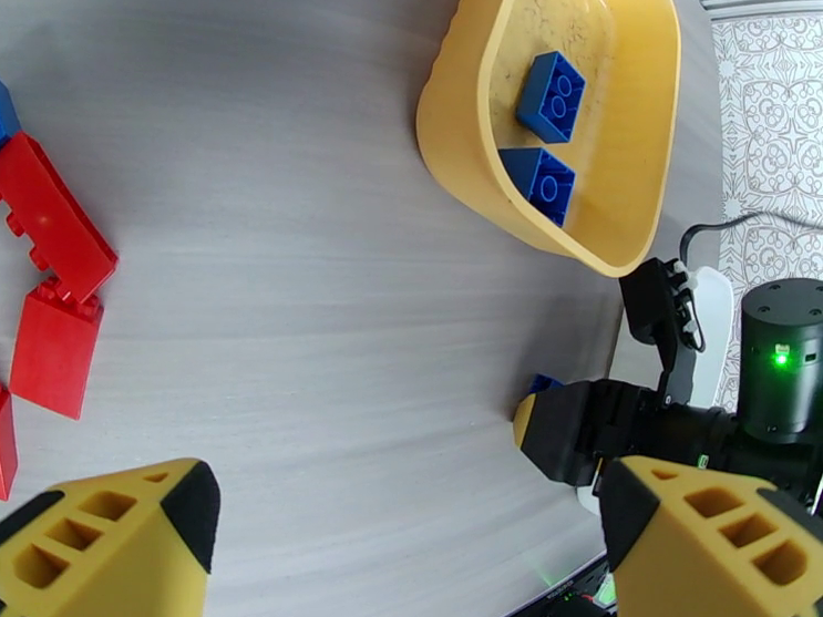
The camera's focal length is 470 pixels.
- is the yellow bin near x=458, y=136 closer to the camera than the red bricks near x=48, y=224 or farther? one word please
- Farther
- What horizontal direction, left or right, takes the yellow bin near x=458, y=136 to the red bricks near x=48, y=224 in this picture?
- Left
